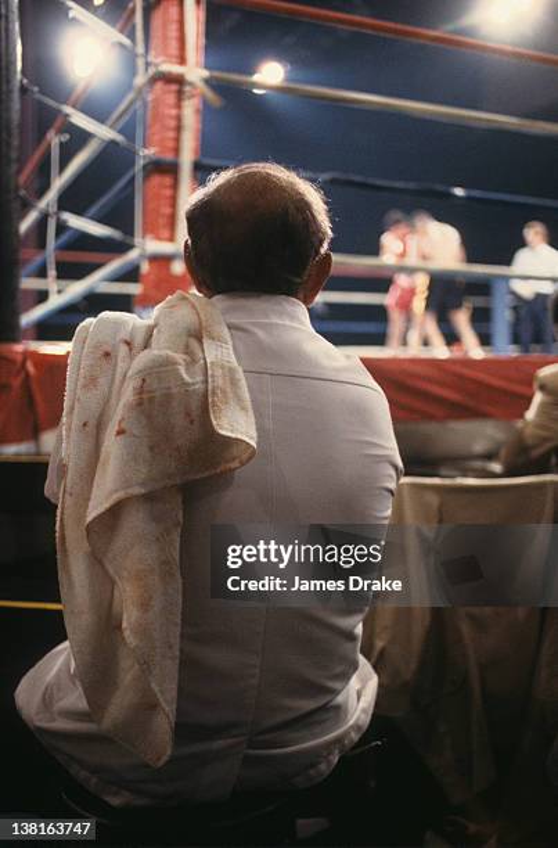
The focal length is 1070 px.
What's the man seated with back to camera's width? Round it. Write numbers in words. -> forty-two centimetres
The man seated with back to camera — depth? Round it. Write numbers in words. -> one hundred thirty centimetres
Please report the distance between the lens and the white towel. Round it. Write numbers in words. -> one hundred twenty-one centimetres
what's the real distance the man seated with back to camera seen at x=299, y=480 to the white towel seen at x=136, y=500
Round it. Write numbers in words. -> twenty-one centimetres
Work out how long the man seated with back to camera is. Round it. Write numbers in words. -> seventy-seven centimetres
